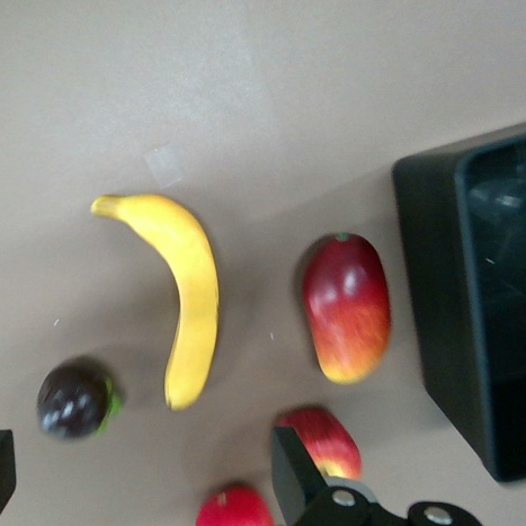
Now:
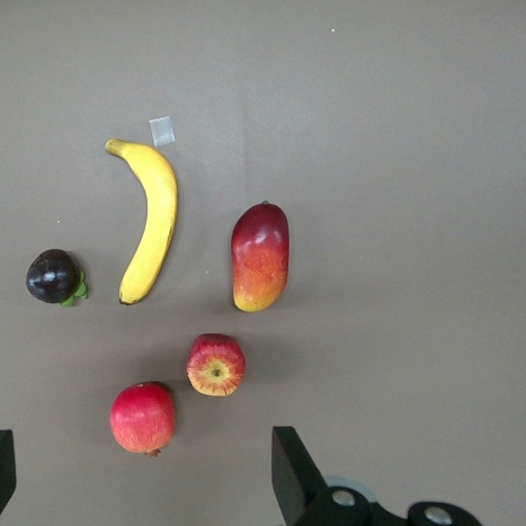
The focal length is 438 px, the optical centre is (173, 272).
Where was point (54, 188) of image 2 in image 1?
[38, 280]
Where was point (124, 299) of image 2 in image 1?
[175, 407]
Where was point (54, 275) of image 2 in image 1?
[75, 405]
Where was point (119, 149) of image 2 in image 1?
[114, 209]
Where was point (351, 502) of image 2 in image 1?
on the gripper
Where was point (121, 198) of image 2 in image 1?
[132, 271]
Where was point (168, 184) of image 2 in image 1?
[195, 241]
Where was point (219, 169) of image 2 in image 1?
[258, 197]
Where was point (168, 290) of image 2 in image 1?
[226, 369]
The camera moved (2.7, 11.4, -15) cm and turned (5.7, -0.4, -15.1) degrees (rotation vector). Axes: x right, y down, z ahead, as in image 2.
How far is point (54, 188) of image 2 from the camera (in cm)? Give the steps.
Match in image 1: (38, 280)
Lens distortion: small
With the camera's turn undone = (38, 280) rotated by (-5.7, 0.4, 15.1) degrees = (38, 288)
Disparity in y = 288 - 188 = 100 px
Pixels from centre = 288 - 272 = 16 px
Depth = (focal length · move down - pixels from centre · move ahead) / disparity = (438 · 11.4 - 16 · (-15)) / 100 = (4993.2 - (-240)) / 100 = 5233.2 / 100 = 52.3 cm
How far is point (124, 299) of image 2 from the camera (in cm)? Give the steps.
Match in image 1: (175, 407)
Lens distortion: small
With the camera's turn undone = (175, 407) rotated by (-5.7, 0.4, 15.1) degrees = (136, 452)
Disparity in y = 452 - 299 = 153 px
Pixels from centre = 452 - 272 = 180 px
Depth = (focal length · move down - pixels from centre · move ahead) / disparity = (438 · 11.4 - 180 · (-15)) / 153 = (4993.2 - (-2700)) / 153 = 7693.2 / 153 = 50.3 cm
